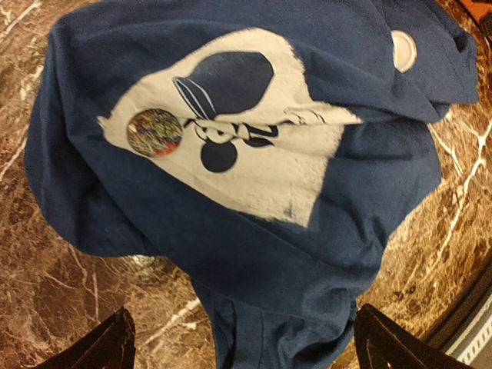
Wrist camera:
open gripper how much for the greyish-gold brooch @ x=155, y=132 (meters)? 0.040 m wide.
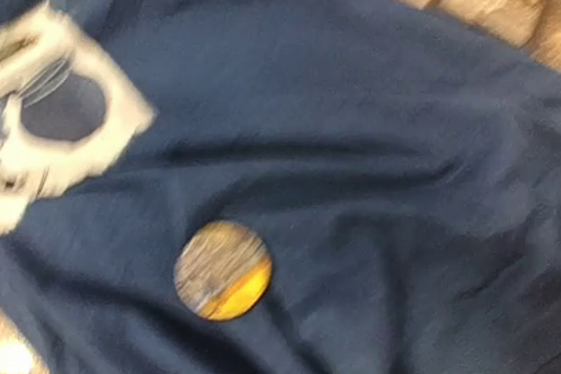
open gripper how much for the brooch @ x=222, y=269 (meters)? 0.045 m wide.
